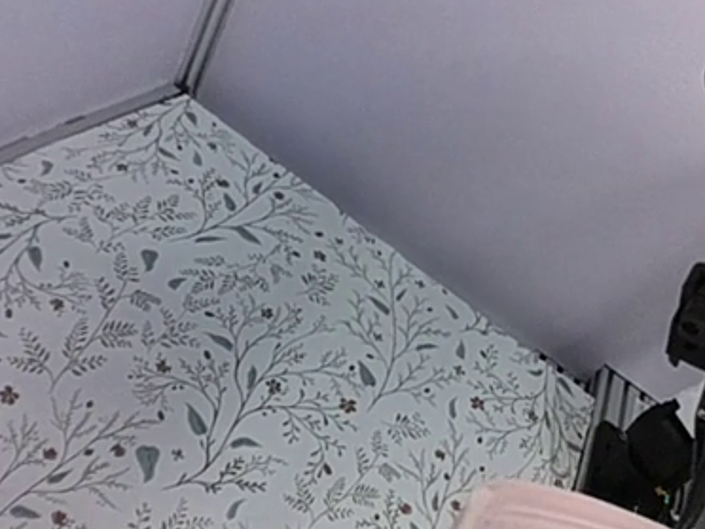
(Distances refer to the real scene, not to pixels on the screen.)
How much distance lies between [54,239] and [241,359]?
22.3 centimetres

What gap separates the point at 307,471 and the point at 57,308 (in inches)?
10.53

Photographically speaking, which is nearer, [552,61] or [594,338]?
[552,61]

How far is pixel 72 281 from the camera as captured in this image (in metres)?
0.578

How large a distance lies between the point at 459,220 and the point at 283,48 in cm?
34.0

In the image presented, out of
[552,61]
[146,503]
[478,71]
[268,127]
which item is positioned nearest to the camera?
[146,503]

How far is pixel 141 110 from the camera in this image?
81.5 cm

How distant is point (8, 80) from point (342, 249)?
0.439 m

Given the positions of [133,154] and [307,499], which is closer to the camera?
[307,499]

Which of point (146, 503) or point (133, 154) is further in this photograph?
point (133, 154)

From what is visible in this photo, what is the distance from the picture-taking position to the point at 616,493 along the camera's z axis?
0.642 meters

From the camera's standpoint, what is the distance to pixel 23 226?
1.949 feet

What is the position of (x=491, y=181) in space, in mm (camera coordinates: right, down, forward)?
(177, -107, 806)

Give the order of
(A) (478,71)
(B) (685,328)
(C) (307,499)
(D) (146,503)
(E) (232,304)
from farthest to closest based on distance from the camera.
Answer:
(A) (478,71) → (E) (232,304) → (C) (307,499) → (D) (146,503) → (B) (685,328)

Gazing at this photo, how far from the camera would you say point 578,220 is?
775 mm

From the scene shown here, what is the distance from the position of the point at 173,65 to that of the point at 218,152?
7.08 inches

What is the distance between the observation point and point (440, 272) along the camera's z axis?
89.5cm

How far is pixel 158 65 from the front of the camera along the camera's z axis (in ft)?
2.789

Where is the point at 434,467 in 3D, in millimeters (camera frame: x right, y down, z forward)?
(77, 199, 608)

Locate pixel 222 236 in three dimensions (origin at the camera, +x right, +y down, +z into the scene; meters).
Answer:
(-0.146, -0.031, 0.717)

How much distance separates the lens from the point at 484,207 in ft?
2.713

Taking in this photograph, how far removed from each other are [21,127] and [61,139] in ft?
0.167

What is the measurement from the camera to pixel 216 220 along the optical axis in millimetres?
728
